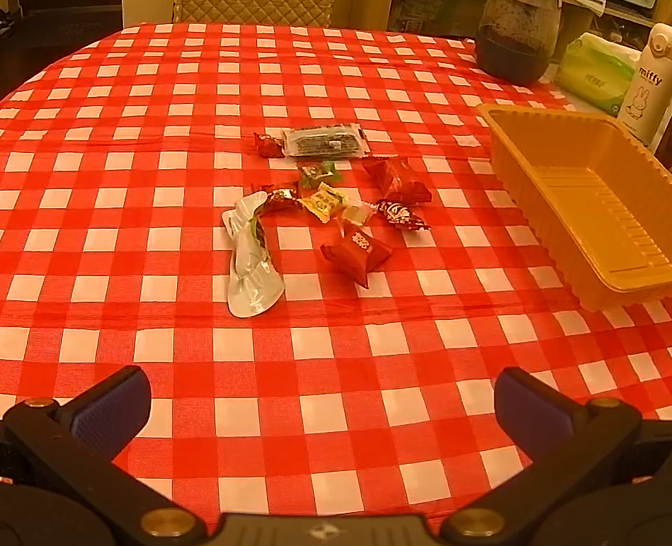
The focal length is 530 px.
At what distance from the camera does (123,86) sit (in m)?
0.584

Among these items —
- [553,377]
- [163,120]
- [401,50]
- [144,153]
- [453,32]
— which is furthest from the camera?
[453,32]

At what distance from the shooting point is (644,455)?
0.085 meters

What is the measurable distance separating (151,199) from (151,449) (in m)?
0.237

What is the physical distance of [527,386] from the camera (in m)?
0.124

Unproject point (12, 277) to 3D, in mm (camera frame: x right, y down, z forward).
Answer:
(-253, 7, 359)

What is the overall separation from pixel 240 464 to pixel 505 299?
247mm

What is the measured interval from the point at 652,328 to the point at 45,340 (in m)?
0.494

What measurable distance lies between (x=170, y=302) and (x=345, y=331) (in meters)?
0.128

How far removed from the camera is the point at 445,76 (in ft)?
2.330

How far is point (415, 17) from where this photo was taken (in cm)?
146.0

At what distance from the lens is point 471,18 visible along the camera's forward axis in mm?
1494

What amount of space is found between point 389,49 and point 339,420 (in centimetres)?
62.9

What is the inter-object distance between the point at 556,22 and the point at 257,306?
0.633m

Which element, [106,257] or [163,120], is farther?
[163,120]

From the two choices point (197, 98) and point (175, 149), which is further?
point (197, 98)

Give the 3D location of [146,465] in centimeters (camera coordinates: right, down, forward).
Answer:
(-11.0, 11.5, 28.2)

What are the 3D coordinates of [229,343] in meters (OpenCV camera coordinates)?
(-0.072, 0.049, 0.353)

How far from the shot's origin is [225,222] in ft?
1.401

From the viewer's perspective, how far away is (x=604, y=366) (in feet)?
1.244

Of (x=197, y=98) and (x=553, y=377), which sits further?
(x=197, y=98)

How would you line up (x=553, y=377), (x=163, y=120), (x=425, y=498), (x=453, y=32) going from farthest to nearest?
1. (x=453, y=32)
2. (x=163, y=120)
3. (x=553, y=377)
4. (x=425, y=498)

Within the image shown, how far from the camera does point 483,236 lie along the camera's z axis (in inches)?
18.53
